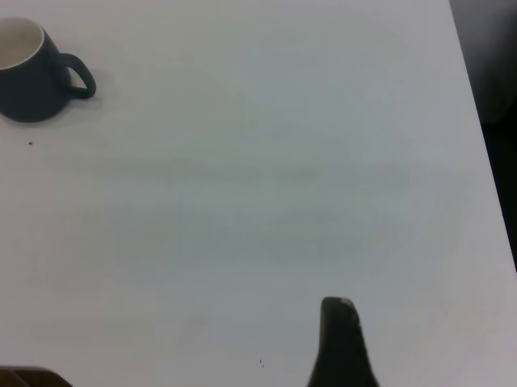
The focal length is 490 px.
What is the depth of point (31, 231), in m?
0.50
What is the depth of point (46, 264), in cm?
48.5
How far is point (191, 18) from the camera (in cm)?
63.9
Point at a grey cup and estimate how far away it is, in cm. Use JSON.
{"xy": [28, 76], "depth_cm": 51.0}
